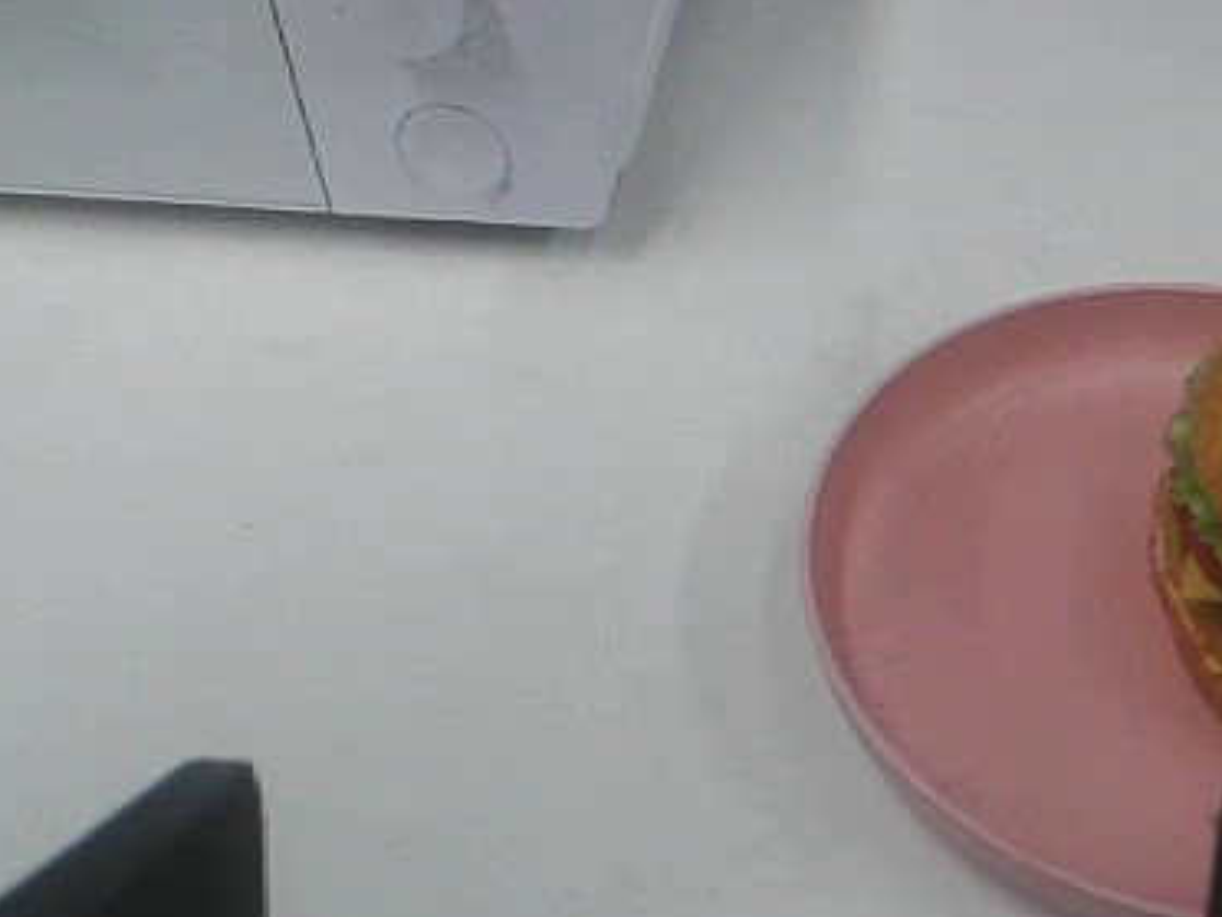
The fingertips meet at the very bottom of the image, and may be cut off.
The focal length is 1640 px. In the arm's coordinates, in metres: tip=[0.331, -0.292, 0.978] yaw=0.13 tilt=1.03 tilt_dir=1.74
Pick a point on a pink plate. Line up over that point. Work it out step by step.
Pink plate: pixel (983, 619)
Where the gripper would land: below the picture
Error right in the picture: about 0.051 m
Error up in the picture: about 0.181 m
Picture right, in the arm's axes = (cos(yaw), sin(yaw)) = (cos(0.13), sin(0.13)) = (0.992, 0.130)
Picture up, in the arm's axes = (-sin(yaw), cos(yaw)) = (-0.130, 0.992)
Move = error right * picture right + error up * picture up = 0.051 * (0.992, 0.130) + 0.181 * (-0.130, 0.992) = (0.027, 0.186) m
Goal = tip + move = (0.331, -0.292) + (0.027, 0.186) = (0.358, -0.106) m
Distance to move = sqrt(0.027^2 + 0.186^2) = 0.188 m
Lined up to begin with (within 0.02 m)? 0.188 >= 0.02, so no
